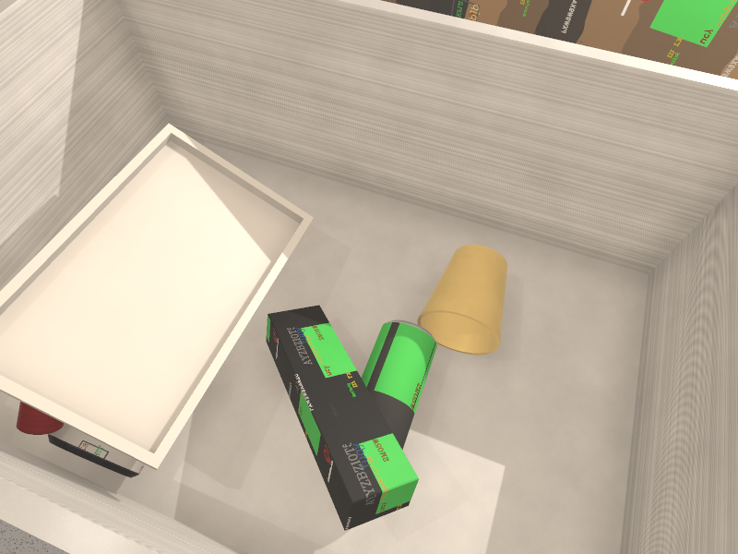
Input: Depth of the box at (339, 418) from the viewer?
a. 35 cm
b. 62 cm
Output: a
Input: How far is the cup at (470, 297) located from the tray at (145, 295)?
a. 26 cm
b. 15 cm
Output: a
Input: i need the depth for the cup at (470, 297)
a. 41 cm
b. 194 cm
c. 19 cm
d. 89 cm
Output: a
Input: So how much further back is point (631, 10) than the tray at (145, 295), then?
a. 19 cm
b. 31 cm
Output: b
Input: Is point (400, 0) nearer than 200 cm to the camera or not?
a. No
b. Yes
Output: b
